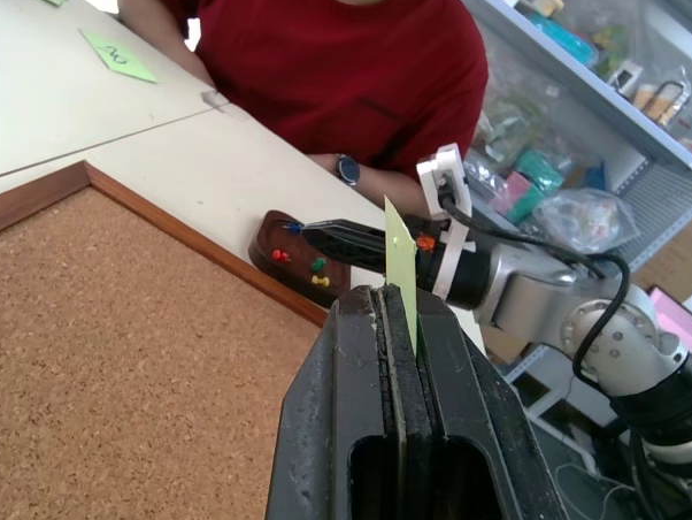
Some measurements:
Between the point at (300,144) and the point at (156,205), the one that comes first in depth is the point at (156,205).
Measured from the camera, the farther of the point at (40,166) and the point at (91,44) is the point at (91,44).
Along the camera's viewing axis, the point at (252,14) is 62.8 cm out.
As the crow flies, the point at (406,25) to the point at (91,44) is 39.6 cm.
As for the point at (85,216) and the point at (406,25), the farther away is the point at (406,25).
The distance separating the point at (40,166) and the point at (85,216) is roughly 5.9 cm.
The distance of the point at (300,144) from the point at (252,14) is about 19.3 cm.
